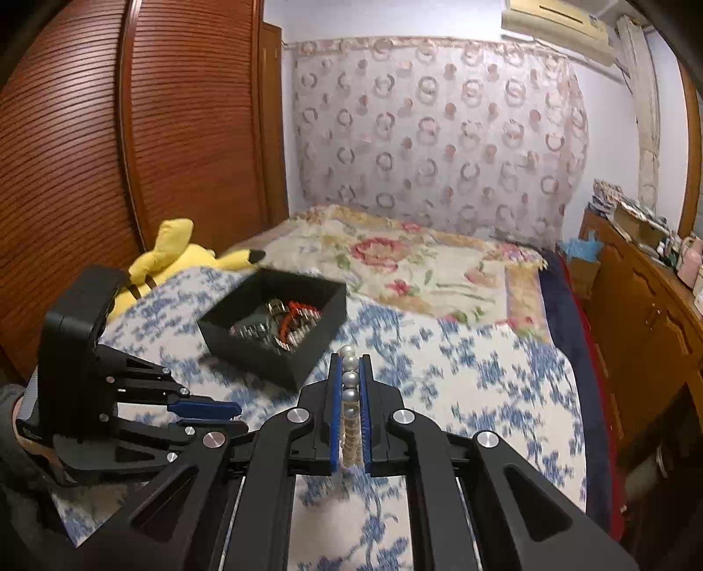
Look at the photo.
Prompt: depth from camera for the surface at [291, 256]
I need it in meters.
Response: Somewhere near 1.063 m.

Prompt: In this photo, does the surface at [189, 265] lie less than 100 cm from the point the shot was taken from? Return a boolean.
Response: True

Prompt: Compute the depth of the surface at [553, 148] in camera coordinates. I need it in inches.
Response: It's 49.8 in away.

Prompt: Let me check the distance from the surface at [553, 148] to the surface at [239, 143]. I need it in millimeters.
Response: approx 1968 mm

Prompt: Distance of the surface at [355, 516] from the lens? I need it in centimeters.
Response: The surface at [355, 516] sits about 15.4 cm away.

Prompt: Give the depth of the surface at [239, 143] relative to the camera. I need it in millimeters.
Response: 1056 mm.

